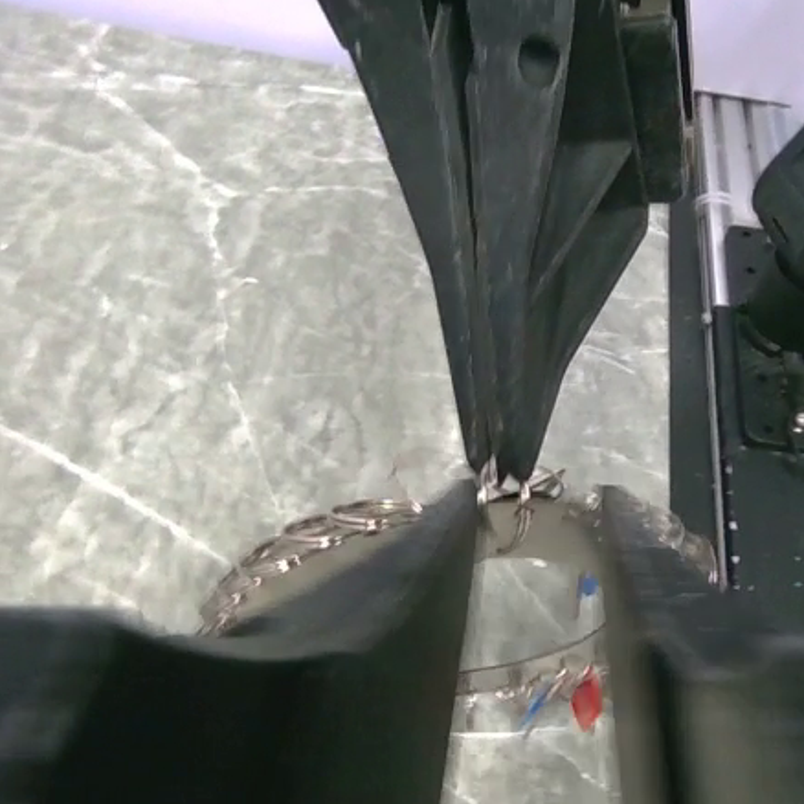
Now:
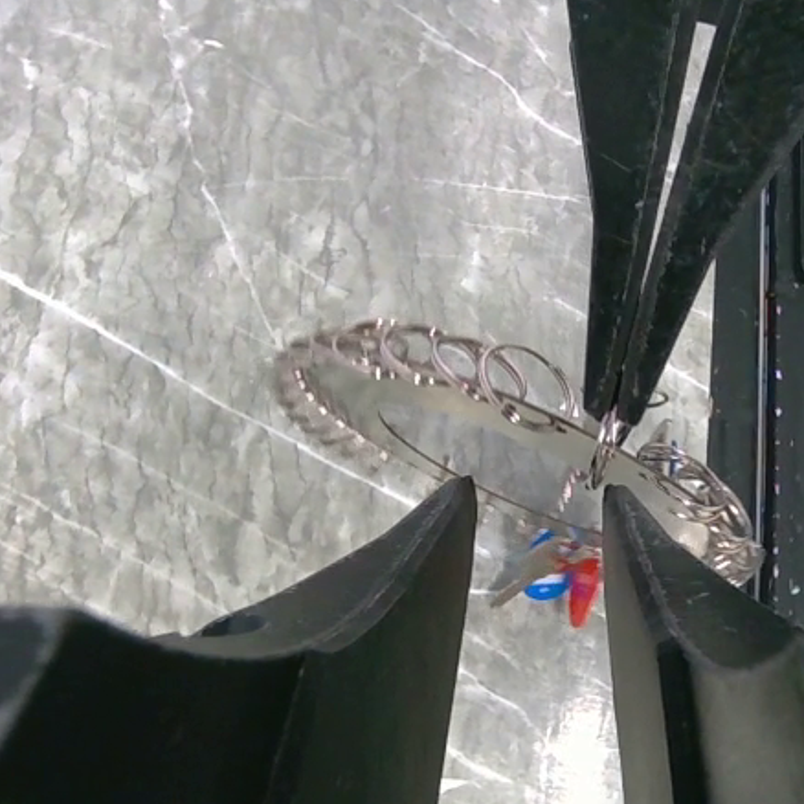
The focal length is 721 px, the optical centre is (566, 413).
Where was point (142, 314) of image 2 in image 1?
[163, 484]
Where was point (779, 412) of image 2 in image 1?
[736, 559]
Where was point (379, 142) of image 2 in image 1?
[376, 346]
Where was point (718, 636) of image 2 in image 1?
on the gripper
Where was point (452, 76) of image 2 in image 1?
hidden
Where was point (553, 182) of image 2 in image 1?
hidden
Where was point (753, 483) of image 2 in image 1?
hidden
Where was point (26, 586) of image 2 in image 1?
hidden
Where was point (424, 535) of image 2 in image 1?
on the gripper
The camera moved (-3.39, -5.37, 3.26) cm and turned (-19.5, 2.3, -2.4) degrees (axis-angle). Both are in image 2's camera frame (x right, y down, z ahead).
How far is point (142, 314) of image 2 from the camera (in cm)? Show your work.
Same point in image 1: (163, 484)
Lens distortion: small
Without the rotation = (163, 484) rotated by (19.5, -2.3, 2.4) degrees = (114, 215)
Shift in y = 215 - 314 = -99 px
Pixels from centre = 215 - 413 = -198 px
Depth = (focal length * move down - pixels from centre * move ahead) / shift = (721 * (-5.37) - (-198) * 3.26) / (-99) = (-3871.77 - (-645.48)) / (-99) = -3226.29 / (-99) = 32.6 cm
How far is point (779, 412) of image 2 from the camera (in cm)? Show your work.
Same point in image 1: (736, 559)
Lens distortion: small
Without the rotation = (736, 559) rotated by (19.5, -2.3, 2.4) degrees = (703, 317)
Shift in y = 317 - 412 = -95 px
Pixels from centre = 317 - 413 = -96 px
Depth = (focal length * move down - pixels from centre * move ahead) / shift = (721 * (-5.37) - (-96) * 3.26) / (-95) = (-3871.77 - (-312.96)) / (-95) = -3558.81 / (-95) = 37.5 cm
